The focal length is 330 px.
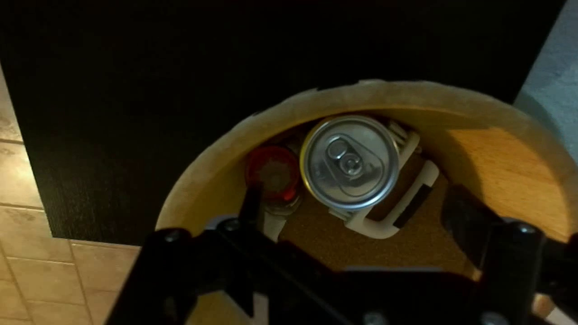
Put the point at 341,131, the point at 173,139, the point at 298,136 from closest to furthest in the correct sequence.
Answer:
1. the point at 341,131
2. the point at 298,136
3. the point at 173,139

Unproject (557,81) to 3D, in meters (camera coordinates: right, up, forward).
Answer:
(0.232, 0.072, 0.289)

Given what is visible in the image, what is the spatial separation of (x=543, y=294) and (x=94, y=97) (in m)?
0.373

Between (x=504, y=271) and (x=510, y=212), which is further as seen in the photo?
(x=510, y=212)

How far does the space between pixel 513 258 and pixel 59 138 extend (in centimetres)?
41.0

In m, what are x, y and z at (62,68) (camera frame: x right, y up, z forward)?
(-0.217, 0.091, 0.315)

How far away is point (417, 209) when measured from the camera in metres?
0.304

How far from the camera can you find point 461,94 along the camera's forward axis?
173 millimetres

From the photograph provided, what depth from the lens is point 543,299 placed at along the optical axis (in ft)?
0.825

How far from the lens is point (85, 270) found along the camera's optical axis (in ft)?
4.730

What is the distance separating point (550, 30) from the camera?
298mm

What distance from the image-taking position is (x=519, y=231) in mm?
116

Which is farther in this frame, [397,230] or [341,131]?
[397,230]

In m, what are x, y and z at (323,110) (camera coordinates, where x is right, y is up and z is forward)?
(0.017, 0.028, 0.175)

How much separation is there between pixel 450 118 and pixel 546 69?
182 millimetres

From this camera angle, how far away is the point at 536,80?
1.007 ft

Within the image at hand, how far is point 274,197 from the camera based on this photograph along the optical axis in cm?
23.4

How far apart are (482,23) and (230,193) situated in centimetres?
26.8

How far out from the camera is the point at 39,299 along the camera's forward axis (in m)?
1.535

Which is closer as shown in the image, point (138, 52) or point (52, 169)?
point (138, 52)

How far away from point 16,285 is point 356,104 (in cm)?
190.7

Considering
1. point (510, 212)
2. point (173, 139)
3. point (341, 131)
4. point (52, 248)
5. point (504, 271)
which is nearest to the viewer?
point (504, 271)

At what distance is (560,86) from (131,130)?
1.338 ft
